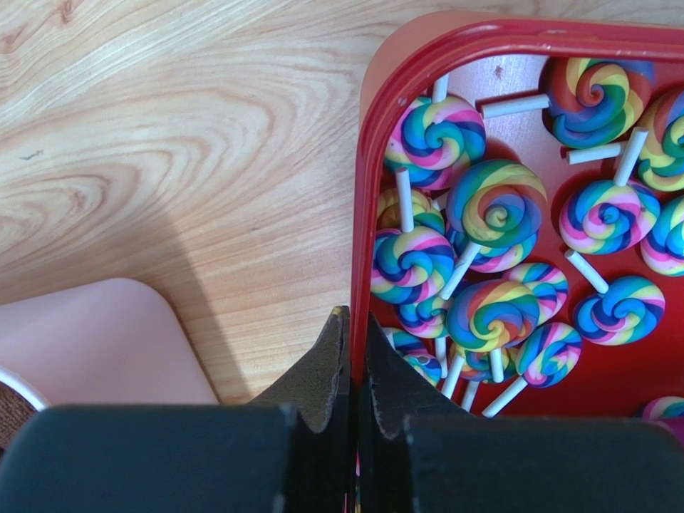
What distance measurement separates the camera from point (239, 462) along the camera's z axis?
0.102ft

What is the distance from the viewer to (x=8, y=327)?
7.20 inches

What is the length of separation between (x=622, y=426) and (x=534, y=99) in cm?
11.1

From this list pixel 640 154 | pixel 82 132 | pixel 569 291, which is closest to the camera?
pixel 640 154

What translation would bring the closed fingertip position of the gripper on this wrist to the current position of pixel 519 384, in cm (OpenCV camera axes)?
(5.9, 2.6, 1.4)

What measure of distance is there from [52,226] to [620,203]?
243 millimetres

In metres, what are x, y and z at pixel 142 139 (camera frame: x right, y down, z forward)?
(-0.085, -0.050, 0.199)

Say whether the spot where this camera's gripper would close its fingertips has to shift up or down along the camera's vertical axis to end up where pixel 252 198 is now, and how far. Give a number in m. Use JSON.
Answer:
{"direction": "up", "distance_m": 0.045}

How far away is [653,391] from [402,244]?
121 mm

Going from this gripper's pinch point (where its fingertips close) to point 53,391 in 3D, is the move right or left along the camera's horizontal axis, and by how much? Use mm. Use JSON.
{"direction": "left", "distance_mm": 99}

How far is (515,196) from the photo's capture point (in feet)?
0.407

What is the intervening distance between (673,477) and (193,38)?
0.635ft

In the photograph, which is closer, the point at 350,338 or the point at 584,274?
the point at 350,338

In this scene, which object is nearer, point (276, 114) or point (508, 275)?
point (508, 275)

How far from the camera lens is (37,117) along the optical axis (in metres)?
0.207

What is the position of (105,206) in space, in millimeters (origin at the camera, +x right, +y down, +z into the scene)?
(-109, -23, 217)

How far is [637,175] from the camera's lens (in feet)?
0.439

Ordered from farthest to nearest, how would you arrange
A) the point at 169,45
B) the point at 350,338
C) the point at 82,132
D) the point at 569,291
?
the point at 82,132 → the point at 169,45 → the point at 569,291 → the point at 350,338

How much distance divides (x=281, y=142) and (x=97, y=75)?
0.081m

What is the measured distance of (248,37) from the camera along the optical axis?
172 millimetres

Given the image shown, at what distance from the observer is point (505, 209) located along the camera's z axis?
0.127m

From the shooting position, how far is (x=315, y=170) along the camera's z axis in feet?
0.612

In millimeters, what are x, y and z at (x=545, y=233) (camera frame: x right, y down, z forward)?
(64, -7, 143)

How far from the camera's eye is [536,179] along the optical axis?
4.84 inches

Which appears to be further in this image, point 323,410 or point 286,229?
point 286,229

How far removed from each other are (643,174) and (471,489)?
134mm

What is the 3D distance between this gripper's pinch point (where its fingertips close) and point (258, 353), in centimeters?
9.7
